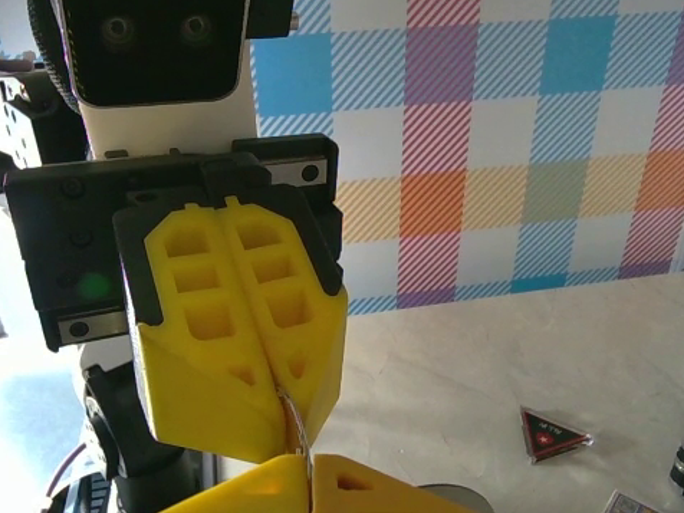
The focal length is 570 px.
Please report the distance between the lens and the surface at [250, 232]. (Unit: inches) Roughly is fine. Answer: 6
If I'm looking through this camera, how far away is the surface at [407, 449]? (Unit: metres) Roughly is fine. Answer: 0.53
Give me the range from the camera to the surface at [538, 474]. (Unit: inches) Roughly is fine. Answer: 20
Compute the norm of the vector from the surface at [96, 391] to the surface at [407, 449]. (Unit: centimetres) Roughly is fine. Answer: 29
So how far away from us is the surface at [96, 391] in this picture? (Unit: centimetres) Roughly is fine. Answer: 38
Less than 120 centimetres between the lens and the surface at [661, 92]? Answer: Yes.
